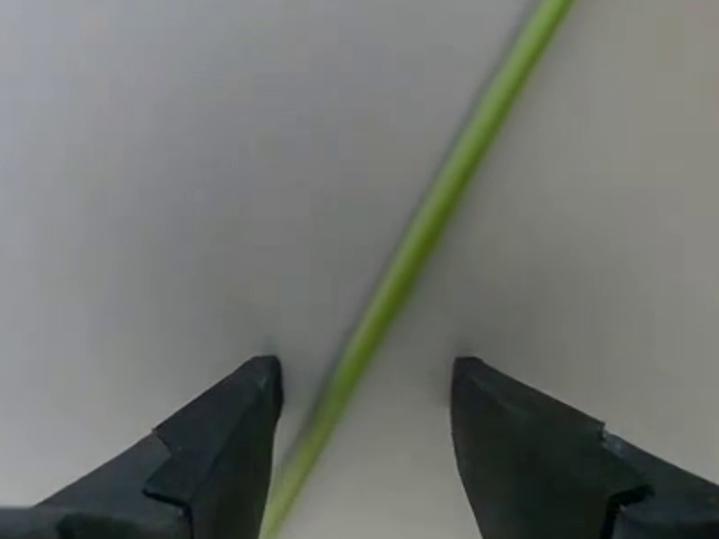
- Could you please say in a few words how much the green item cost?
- Sorry, the photo can't tell.
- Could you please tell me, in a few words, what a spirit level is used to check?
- Whether a surface is level.
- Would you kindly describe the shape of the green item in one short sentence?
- It is long, thin and nearly straight.
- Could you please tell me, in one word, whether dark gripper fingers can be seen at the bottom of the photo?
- Yes
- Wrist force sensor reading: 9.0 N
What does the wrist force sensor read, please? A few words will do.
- It reads 9.0 N.
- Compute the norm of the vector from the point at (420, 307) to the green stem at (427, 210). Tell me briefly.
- The distance separating the point at (420, 307) and the green stem at (427, 210) is roughly 0.7 in.
